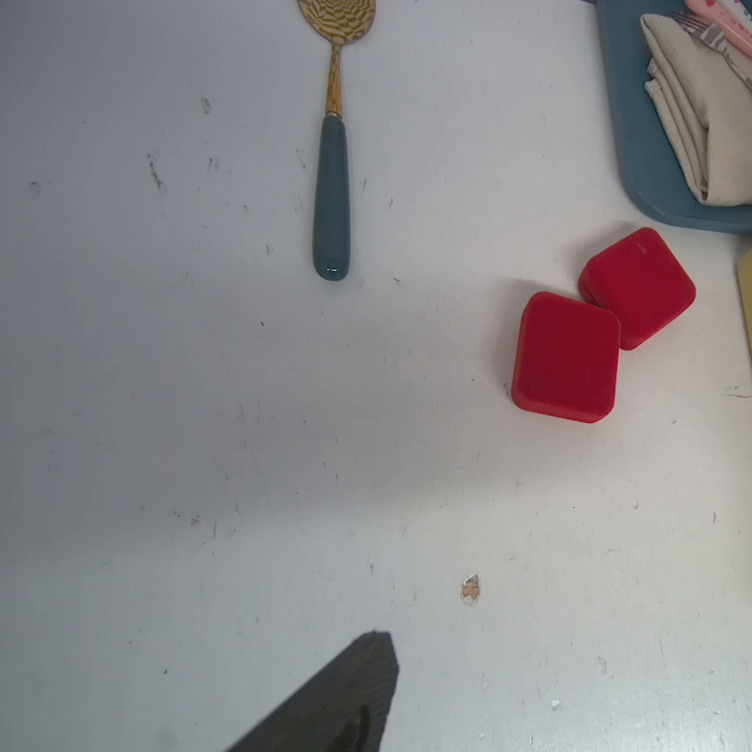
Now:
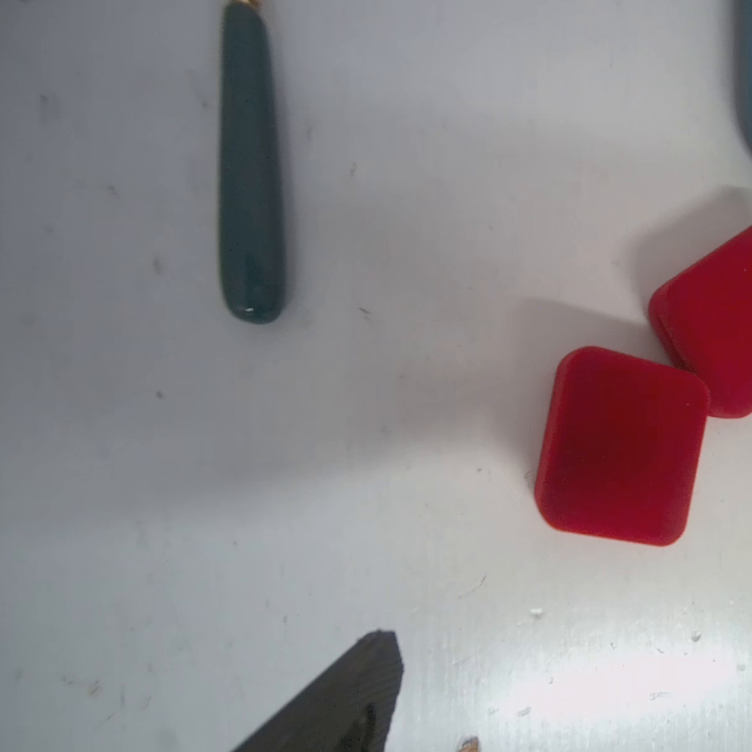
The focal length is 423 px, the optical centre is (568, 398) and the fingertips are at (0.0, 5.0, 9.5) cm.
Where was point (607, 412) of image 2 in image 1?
[555, 331]
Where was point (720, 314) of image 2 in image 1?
[621, 278]
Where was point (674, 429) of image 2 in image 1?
[599, 342]
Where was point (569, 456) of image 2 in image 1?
[533, 358]
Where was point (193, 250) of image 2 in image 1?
[291, 241]
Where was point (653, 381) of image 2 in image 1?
[584, 313]
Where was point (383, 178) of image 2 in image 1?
[409, 207]
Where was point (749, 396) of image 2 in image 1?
[646, 328]
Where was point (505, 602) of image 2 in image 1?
[494, 472]
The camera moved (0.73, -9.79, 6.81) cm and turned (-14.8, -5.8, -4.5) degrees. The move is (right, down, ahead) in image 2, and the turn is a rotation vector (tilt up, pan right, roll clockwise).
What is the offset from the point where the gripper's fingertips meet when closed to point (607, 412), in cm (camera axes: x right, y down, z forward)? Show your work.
Same point in image 1: (555, 331)
Lens distortion: small
Corrected for the turn = (555, 331) rotated by (14.8, 5.8, 4.5) degrees = (609, 212)
Disparity in y = 212 − 412 = -200 px
Pixels from centre = 212 − 398 = -186 px
Depth = (focal length × move down − pixels from centre × move ahead) / disparity = (423 × (-9.79) − (-186) × 6.81) / (-200) = (-4141.17 − (-1266.66)) / (-200) = -2874.51 / (-200) = 14.4 cm
Right of the camera = (x − centre x) × depth / focal length = (607 − 568) × 14.4 / 423 = 1.3 cm
Down from the camera = (y − centre y) × depth / focal length = (412 − 398) × 14.4 / 423 = 0.5 cm
From the fingertips = (right, down, depth) − fingertips = (1.3, 0.5, 14.4) − (0.0, 5.0, 9.5) = (1.3, -4.5, 4.9) cm
Would closing now pinch that exact spot? no
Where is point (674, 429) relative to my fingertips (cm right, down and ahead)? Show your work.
Same point in image 1: (599, 342)
Lens distortion: small
Corrected for the turn = (599, 342) rotated by (14.8, 5.8, 4.5) degrees = (656, 227)
Disparity in y = 227 − 429 = -202 px
Pixels from centre = 227 − 398 = -171 px
Depth = (focal length × move down − pixels from centre × move ahead) / disparity = (423 × (-9.79) − (-171) × 6.81) / (-202) = (-4141.17 − (-1164.51)) / (-202) = -2976.66 / (-202) = 14.7 cm
Right of the camera = (x − centre x) × depth / focal length = (674 − 568) × 14.7 / 423 = 3.7 cm
Down from the camera = (y − centre y) × depth / focal length = (429 − 398) × 14.7 / 423 = 1.1 cm
From the fingertips = (right, down, depth) − fingertips = (3.7, 1.1, 14.7) − (0.0, 5.0, 9.5) = (3.7, -3.9, 5.2) cm
Would closing now pinch that exact spot? no
